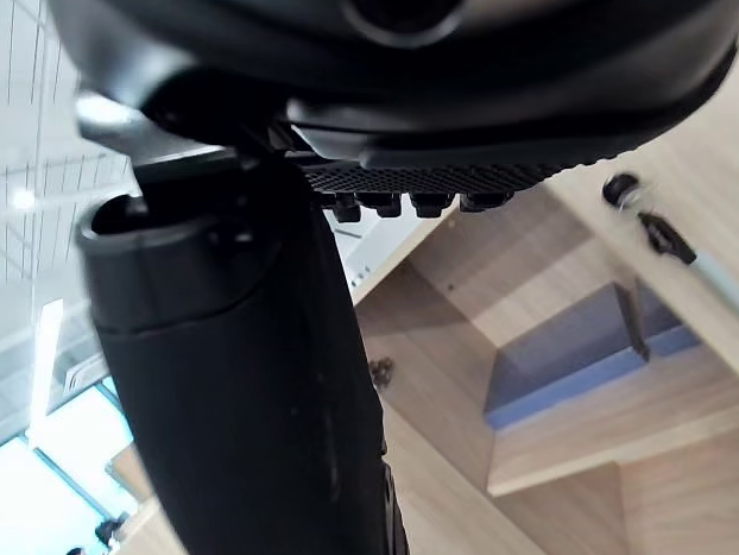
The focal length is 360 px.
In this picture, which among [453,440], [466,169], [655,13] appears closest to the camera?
[655,13]

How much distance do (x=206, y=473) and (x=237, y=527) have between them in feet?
0.043

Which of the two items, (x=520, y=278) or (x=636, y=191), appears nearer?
(x=636, y=191)

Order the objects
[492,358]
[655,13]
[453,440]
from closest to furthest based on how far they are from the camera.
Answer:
[655,13], [453,440], [492,358]

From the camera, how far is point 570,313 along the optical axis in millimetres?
672

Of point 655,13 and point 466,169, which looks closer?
point 655,13

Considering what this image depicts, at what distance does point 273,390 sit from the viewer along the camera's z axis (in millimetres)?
57

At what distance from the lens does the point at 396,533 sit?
0.321 feet

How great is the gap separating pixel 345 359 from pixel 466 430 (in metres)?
0.608

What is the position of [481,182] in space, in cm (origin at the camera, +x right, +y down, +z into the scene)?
(2.2, -1.9, 7.1)

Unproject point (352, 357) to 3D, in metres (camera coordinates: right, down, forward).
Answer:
(-0.004, 0.017, 0.074)

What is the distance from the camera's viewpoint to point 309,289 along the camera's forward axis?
6.2cm

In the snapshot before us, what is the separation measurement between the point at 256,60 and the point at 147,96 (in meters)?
0.018

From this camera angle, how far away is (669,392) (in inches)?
16.79

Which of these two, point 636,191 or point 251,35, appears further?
point 636,191

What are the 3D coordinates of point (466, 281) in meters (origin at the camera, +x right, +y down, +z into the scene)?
(0.200, 0.008, 0.728)

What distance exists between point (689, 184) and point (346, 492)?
29.9cm

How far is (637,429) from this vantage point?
1.389 feet

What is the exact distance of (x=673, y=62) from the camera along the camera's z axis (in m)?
0.042

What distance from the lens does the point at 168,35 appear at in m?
0.042

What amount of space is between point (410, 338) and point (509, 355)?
23.9cm

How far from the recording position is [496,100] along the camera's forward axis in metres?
0.046

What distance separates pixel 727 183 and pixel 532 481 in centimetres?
43.2
